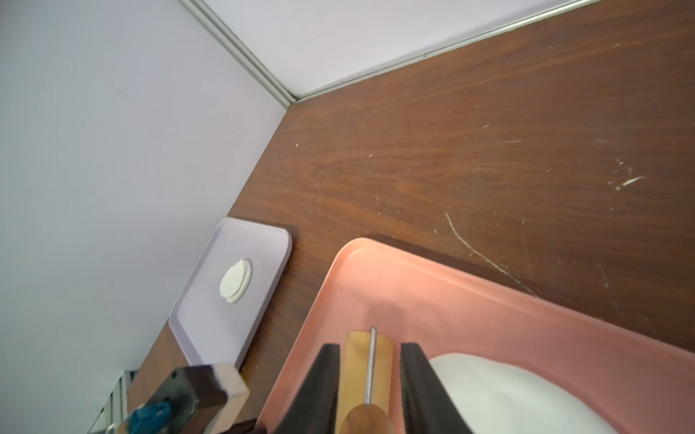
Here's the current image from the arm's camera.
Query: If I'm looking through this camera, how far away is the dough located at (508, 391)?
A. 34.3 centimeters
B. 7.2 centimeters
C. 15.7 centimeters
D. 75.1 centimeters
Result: C
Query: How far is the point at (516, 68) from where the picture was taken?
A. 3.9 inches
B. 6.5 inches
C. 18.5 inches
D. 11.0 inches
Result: D
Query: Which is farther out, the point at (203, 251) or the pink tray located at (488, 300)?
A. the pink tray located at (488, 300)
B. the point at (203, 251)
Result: B
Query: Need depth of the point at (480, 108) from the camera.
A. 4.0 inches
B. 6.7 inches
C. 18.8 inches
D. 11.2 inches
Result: D
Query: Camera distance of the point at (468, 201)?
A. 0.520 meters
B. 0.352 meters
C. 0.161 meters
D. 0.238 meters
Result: D
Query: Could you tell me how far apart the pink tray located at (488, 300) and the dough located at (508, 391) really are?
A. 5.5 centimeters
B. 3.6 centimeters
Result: A
